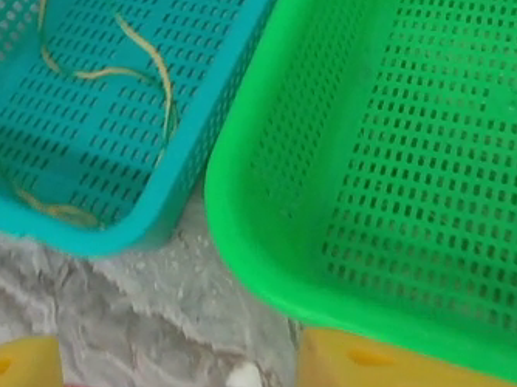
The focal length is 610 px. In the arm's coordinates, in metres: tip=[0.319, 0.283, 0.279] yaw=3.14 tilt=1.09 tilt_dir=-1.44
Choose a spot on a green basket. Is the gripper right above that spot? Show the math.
Green basket: pixel (480, 70)
Going straight down, the gripper lands: below the picture
Offset right in the picture ≈ 0.143 m
Offset up in the picture ≈ 0.233 m
Picture right, in the arm's axes = (cos(yaw), sin(yaw)) = (cos(3.14), sin(3.14)) = (-1.000, 0.002)
Picture up, in the arm's axes = (-sin(yaw), cos(yaw)) = (-0.002, -1.000)
Move = offset right × picture right + offset up × picture up = 0.143 × (-1.000, 0.002) + 0.233 × (-0.002, -1.000) = (-0.143, -0.233) m
Goal = tip + move = (0.319, 0.283) + (-0.143, -0.233) = (0.176, 0.050) m
Distance to move = √((-0.143)² + (-0.233)²) = 0.273 m
Lined up (within 0.02 m)? 0.273 ≥ 0.02, so no
